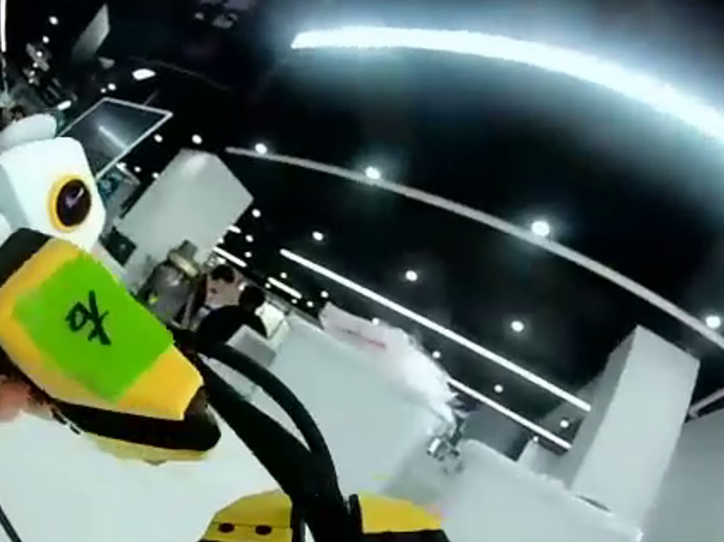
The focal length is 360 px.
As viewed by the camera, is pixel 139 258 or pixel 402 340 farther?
pixel 139 258

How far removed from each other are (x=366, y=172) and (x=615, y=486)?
3.59 meters

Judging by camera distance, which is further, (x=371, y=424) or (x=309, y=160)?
(x=309, y=160)

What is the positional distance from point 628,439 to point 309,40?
11.900ft

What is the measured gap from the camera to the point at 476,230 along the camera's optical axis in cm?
355.8

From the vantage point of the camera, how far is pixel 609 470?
1.87 meters

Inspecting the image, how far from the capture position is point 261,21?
2.004 feet

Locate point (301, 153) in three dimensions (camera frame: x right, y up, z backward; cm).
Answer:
(-71.3, 144.0, -420.7)

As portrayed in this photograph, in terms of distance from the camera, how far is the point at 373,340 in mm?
775

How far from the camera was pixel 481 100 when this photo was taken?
90.81 inches

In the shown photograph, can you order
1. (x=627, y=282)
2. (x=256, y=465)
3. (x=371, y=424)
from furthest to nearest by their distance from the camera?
(x=627, y=282) > (x=371, y=424) > (x=256, y=465)

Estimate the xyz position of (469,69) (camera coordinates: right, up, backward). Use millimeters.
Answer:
(748, 1406, -2156)

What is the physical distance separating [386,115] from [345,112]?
1.544 feet

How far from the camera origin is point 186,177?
14.793 feet

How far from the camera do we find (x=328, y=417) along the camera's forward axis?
705 mm

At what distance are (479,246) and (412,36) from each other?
2419mm

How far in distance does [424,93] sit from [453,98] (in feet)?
0.81

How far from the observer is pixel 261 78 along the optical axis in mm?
614

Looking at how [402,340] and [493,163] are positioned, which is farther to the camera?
[493,163]

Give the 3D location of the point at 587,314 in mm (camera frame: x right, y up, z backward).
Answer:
(2377, -383, -3266)

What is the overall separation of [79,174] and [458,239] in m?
3.88

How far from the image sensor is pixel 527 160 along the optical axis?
8.057 ft

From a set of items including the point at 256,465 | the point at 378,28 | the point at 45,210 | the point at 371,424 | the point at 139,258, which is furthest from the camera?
the point at 139,258
